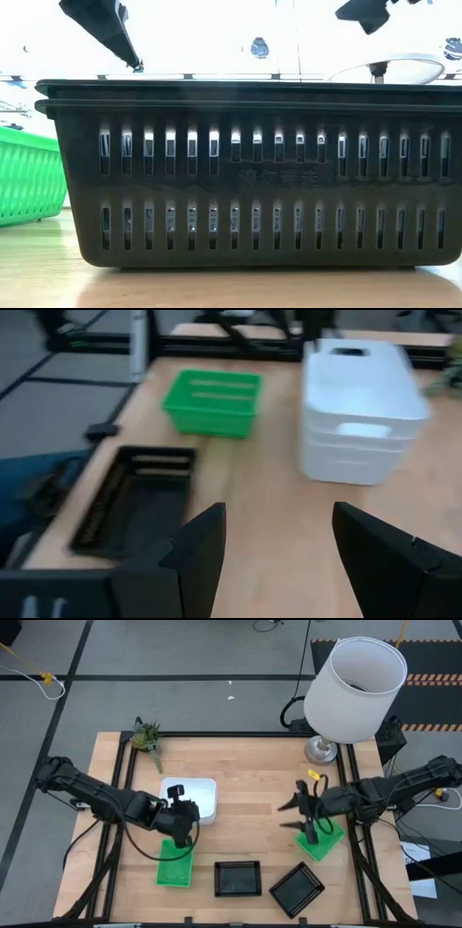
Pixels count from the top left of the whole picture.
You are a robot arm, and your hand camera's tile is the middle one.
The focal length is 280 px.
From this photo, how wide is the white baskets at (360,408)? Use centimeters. 13.8 centimetres
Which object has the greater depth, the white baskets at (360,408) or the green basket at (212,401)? the green basket
